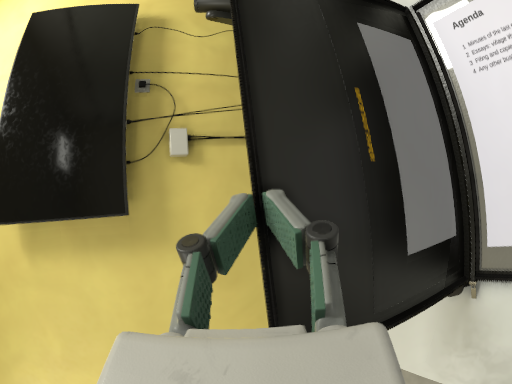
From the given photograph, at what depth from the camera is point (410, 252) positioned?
0.659 ft

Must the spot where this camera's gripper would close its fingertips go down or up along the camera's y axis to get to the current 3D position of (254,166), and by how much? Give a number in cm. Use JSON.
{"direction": "up", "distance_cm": 3.2}

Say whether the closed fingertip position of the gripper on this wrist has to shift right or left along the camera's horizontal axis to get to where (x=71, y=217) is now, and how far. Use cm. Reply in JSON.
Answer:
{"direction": "left", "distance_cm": 80.2}

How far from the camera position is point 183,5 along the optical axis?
52.41 inches

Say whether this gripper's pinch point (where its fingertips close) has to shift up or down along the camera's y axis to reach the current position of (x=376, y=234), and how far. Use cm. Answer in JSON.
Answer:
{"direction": "down", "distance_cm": 2.1}

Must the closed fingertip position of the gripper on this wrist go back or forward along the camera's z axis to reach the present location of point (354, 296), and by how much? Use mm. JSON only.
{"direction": "forward", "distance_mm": 26}

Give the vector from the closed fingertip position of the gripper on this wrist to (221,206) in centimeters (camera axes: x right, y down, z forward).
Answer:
(-18.3, 6.1, 114.6)

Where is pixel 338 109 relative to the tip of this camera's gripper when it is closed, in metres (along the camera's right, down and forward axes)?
(0.068, -0.085, 0.040)

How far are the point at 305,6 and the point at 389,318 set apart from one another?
31.9cm

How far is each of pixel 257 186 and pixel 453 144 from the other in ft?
0.834

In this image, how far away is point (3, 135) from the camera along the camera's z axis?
0.739 m

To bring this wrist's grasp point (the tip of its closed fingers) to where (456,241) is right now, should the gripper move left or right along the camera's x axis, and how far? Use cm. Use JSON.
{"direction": "right", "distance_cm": 23.1}

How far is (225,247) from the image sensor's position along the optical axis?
0.127 meters

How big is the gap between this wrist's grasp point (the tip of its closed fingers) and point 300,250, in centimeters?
4.5

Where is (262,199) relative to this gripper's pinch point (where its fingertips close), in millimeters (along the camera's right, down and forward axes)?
(2, -10, 9)

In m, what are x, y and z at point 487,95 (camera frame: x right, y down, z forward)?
(0.268, -0.112, 0.186)

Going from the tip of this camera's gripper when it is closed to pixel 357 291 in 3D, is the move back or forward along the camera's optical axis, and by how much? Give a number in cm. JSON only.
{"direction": "forward", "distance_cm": 2.7}

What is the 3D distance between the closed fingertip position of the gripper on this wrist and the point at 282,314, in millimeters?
78

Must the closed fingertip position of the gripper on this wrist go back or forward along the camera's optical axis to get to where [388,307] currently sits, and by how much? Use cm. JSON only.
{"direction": "forward", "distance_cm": 3.3}

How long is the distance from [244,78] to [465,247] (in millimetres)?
309
